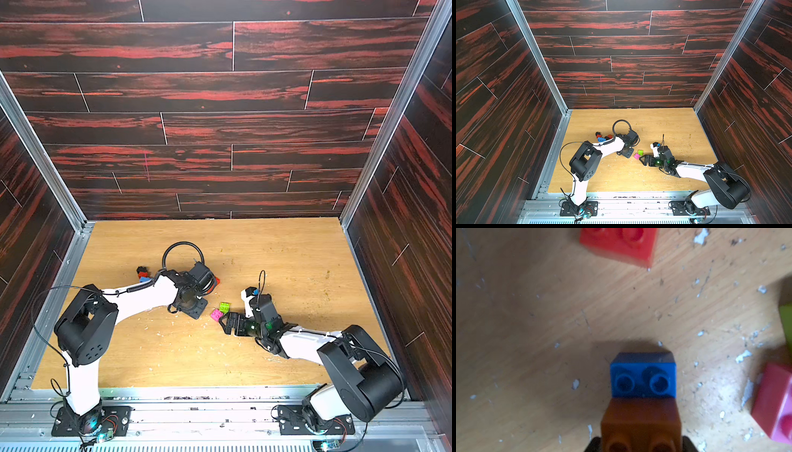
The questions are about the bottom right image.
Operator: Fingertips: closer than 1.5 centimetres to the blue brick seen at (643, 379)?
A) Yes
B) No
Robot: B)
